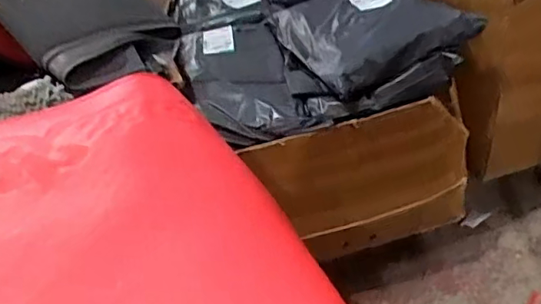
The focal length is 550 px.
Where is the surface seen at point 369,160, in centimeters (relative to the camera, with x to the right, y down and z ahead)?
(21.5, 1.8, 119.0)

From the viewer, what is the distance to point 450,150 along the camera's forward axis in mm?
1255

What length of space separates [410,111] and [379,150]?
10.5 centimetres

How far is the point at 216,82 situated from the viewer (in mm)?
1148

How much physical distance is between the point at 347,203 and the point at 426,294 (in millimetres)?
462

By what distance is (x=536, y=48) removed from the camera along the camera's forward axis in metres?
1.224

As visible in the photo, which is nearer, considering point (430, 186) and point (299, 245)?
point (299, 245)

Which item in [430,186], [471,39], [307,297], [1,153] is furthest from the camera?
[430,186]

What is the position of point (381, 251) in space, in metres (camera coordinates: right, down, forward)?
(0.312, 0.279, 1.535)

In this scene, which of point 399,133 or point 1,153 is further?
point 399,133

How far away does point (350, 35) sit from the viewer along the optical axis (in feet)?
3.849

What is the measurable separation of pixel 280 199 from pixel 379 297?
0.511 metres

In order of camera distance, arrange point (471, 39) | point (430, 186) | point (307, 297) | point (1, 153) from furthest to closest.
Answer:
point (430, 186) → point (471, 39) → point (1, 153) → point (307, 297)

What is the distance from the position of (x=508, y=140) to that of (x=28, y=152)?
112.1 centimetres

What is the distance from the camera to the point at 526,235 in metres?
1.638

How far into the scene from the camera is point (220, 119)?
3.623 feet

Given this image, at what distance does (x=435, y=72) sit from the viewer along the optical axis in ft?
3.682

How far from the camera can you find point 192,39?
4.361 ft

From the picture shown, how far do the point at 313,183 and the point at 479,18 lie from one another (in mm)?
495

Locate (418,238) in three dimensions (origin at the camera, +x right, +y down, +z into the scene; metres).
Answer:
(0.428, 0.250, 1.583)

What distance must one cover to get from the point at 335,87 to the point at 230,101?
0.220 m

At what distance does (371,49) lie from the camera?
3.744 ft

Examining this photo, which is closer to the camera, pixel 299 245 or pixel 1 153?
pixel 299 245
